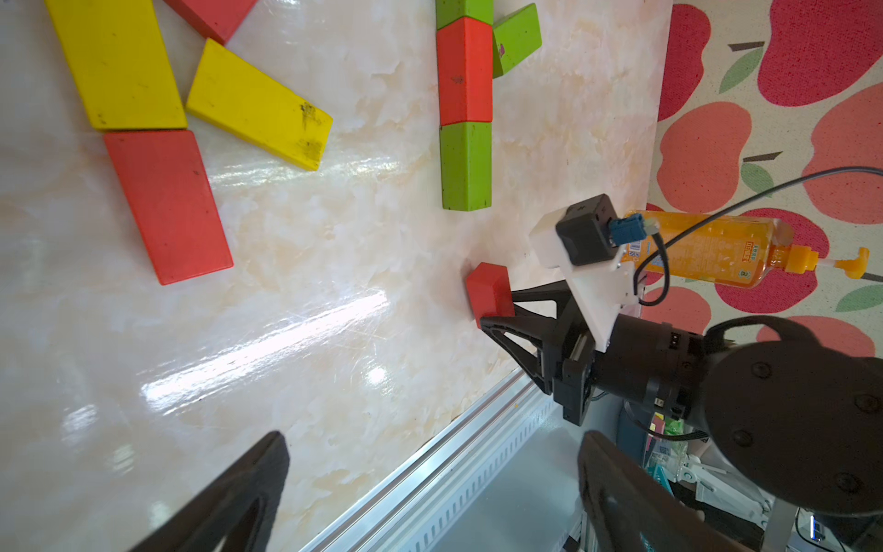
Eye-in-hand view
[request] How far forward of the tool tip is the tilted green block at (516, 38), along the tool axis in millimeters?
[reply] Roughly 228 millimeters.
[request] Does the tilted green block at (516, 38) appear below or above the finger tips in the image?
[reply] In the image, the tilted green block at (516, 38) is above the finger tips.
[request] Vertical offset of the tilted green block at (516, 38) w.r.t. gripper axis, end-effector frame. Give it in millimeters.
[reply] Roughly 131 millimeters up.
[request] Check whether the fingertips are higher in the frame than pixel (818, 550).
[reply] Yes.
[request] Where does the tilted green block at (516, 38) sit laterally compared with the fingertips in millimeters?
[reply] Should be 63 millimeters to the right.
